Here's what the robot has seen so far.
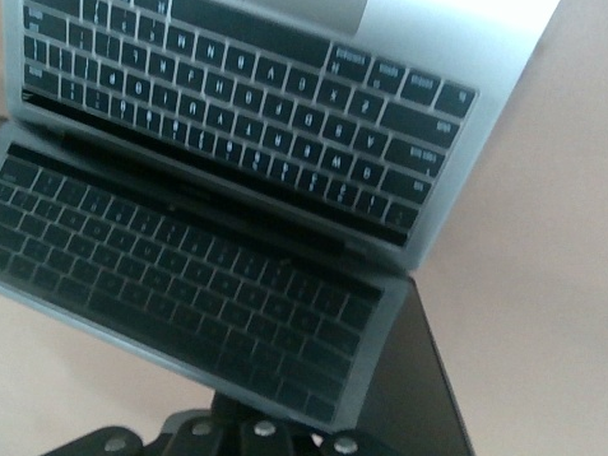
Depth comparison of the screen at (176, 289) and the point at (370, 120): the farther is the point at (370, 120).
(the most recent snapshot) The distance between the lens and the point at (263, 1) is twenty-six centimetres.
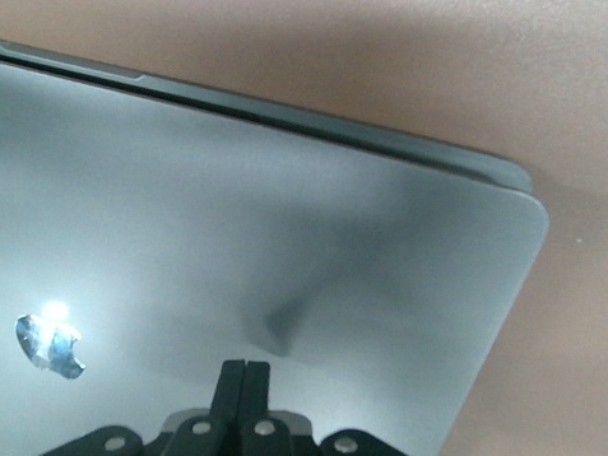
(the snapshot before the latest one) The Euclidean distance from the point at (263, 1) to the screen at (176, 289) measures sixteen centimetres.
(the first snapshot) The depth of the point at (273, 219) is thirty-two centimetres.
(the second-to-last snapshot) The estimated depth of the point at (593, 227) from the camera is twenty-eight centimetres.
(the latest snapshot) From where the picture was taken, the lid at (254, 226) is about seventeen centimetres away.
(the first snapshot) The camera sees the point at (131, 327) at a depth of fifteen centimetres.
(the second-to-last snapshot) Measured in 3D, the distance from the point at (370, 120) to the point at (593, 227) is fourteen centimetres.
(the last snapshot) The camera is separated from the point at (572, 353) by seventeen centimetres.
